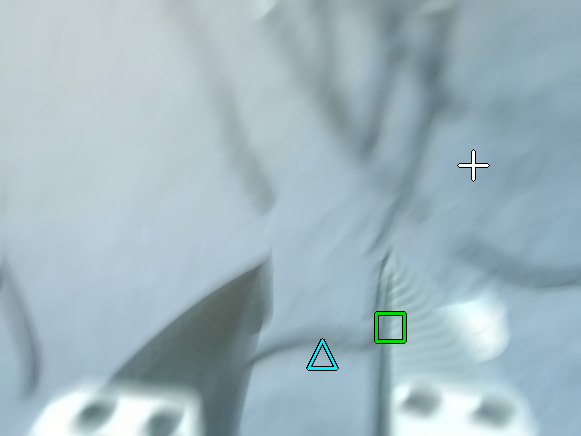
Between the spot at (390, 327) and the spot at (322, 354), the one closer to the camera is the spot at (390, 327).
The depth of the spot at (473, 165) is 21.5 centimeters.
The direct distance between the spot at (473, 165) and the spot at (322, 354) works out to 14.0 centimeters.
